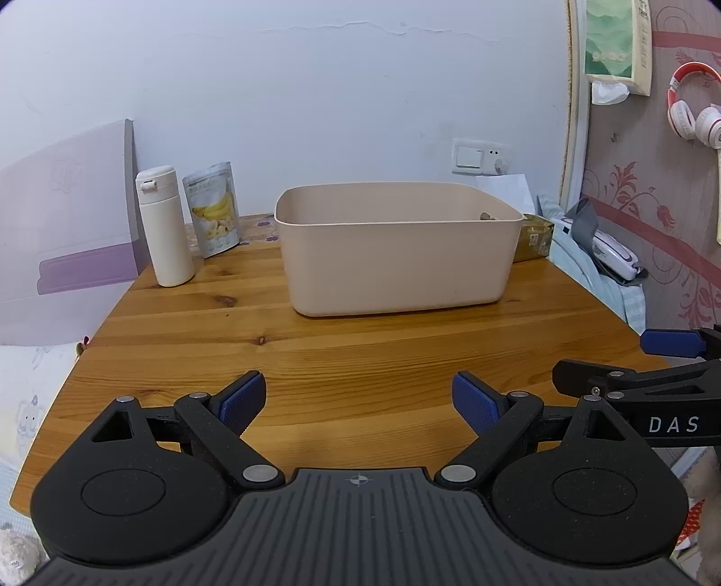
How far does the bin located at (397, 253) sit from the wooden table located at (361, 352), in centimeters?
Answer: About 10.6 cm.
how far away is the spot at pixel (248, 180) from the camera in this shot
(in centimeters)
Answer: About 72.0 cm.
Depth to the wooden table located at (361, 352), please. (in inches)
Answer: About 13.3 in.
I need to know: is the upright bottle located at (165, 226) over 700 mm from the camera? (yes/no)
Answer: No.
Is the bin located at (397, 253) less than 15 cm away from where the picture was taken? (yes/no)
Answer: No.
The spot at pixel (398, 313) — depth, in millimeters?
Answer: About 396 mm.
